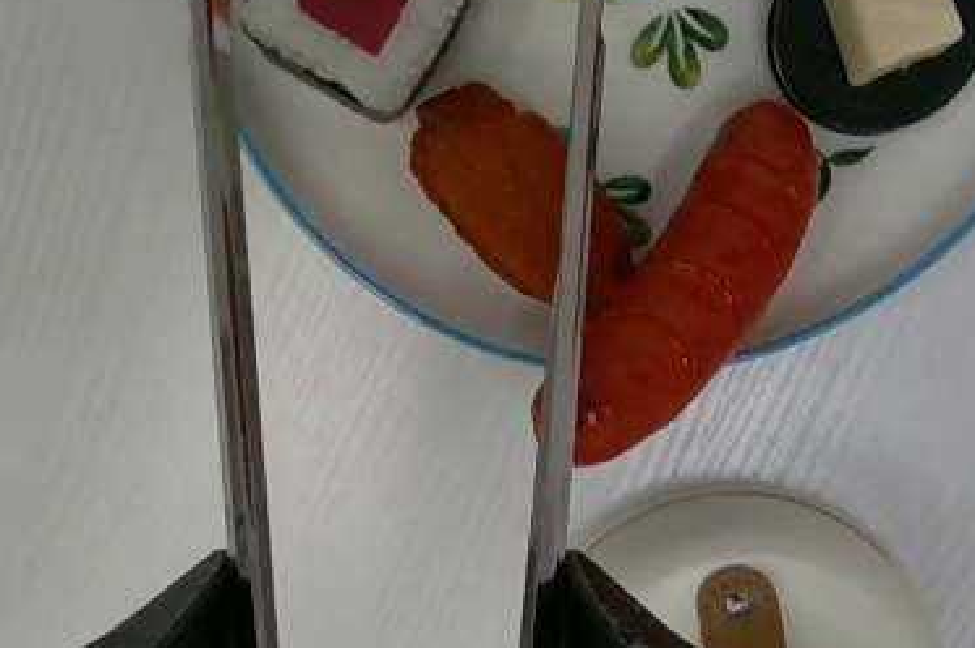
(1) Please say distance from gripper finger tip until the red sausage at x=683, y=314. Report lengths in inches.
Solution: 4.0 inches.
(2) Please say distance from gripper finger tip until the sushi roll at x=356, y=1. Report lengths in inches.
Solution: 5.1 inches.
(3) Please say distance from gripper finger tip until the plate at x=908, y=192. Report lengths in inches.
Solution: 6.6 inches.
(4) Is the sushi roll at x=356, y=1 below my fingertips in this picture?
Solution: No.
